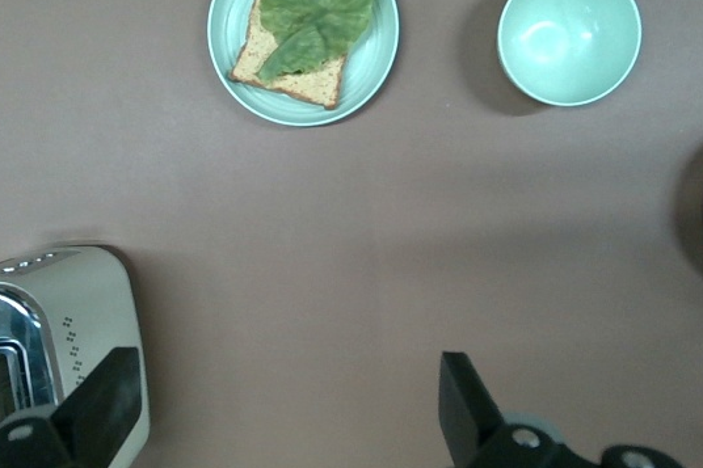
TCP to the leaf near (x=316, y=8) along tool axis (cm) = 38
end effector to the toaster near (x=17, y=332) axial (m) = 0.24
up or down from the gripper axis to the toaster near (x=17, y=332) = down
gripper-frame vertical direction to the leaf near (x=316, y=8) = up
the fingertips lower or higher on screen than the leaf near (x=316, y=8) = lower
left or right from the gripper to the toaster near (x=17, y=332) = left
